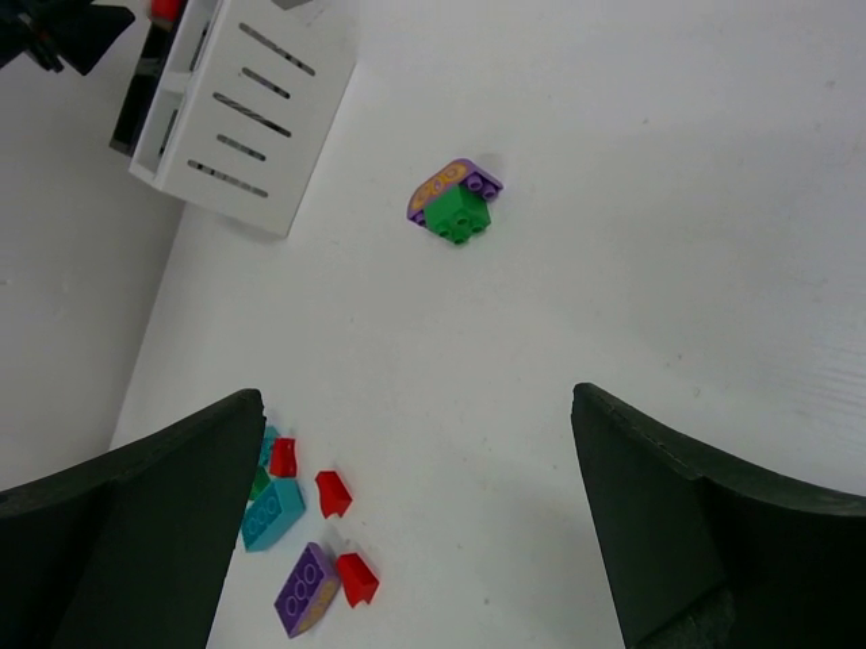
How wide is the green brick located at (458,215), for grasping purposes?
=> around 3.9 centimeters
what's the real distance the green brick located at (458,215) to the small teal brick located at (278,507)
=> around 27.2 centimeters
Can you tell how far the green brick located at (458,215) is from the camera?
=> around 34.8 centimeters
